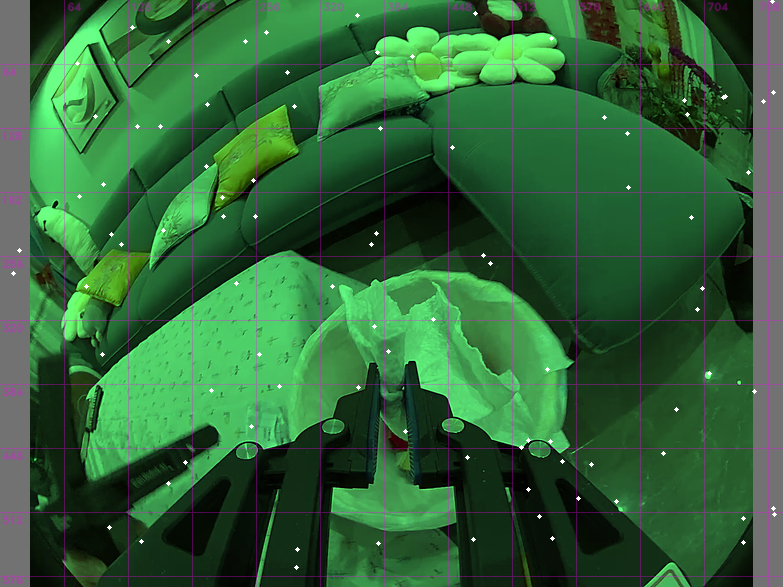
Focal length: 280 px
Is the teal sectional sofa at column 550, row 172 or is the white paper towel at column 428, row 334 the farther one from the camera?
the teal sectional sofa
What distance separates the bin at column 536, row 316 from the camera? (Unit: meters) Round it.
0.23 m
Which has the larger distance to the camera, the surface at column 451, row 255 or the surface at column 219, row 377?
the surface at column 451, row 255
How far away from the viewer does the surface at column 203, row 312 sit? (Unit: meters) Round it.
0.47 m
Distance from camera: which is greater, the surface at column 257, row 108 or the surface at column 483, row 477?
the surface at column 257, row 108
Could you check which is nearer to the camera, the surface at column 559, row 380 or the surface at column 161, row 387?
the surface at column 559, row 380
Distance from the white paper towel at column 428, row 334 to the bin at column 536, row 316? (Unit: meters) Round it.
0.14 m
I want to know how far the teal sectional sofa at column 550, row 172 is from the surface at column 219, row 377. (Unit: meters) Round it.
0.67 m
